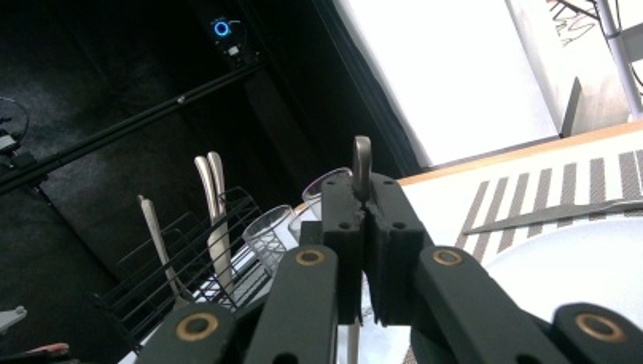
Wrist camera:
From where this photo was taken, how far away is the spot at (x=50, y=277)? Report lengths in centimeters. Write numbers in words.
Answer:
One hundred four centimetres
How distant is the spot at (x=411, y=35) from the spot at (x=75, y=256)? Report lengths in centimeters. Write numbers in words.
Answer:
One hundred sixty-nine centimetres
How far into the scene is the spot at (x=411, y=35), counting from the camera? Report lengths in centimeters. Write numbers in words.
Answer:
One hundred seventy-three centimetres
please estimate depth for the spot at (x=75, y=256)
Report lengths in centimeters. Write numbers in words.
Answer:
One hundred ten centimetres
closer to camera: the spot at (x=16, y=126) or the spot at (x=362, y=77)?
Answer:
The spot at (x=16, y=126)
How far does the spot at (x=50, y=277) sit from the spot at (x=172, y=72)? Report lengths in centimeters. Write numbers in words.
Answer:
Eighty-four centimetres
Tell me the distance between the spot at (x=16, y=126) and the spot at (x=362, y=77). Report lengths in centimeters. Write numbers in words.
Answer:
One hundred forty-three centimetres
